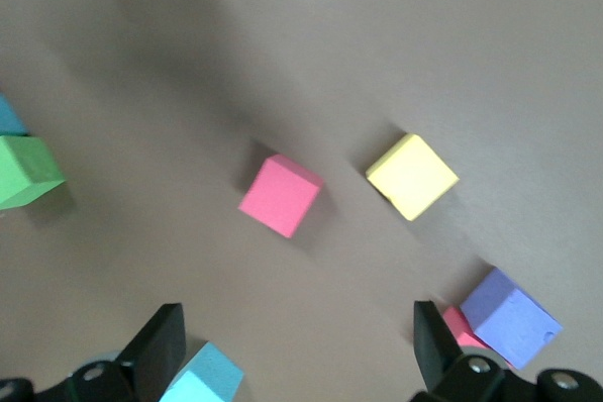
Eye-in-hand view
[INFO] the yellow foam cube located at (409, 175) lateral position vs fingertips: 0.092 metres to the right
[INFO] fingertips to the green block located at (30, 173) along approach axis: 0.261 metres
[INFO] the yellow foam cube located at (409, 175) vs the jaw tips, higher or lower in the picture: higher
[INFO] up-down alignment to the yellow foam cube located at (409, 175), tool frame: 0.025 metres up
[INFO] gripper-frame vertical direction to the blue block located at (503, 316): down
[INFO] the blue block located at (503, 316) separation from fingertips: 0.296 metres
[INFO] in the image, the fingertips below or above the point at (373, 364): above
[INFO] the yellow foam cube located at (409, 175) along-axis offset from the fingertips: 0.210 metres
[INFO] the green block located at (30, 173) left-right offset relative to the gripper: 0.305 metres to the left
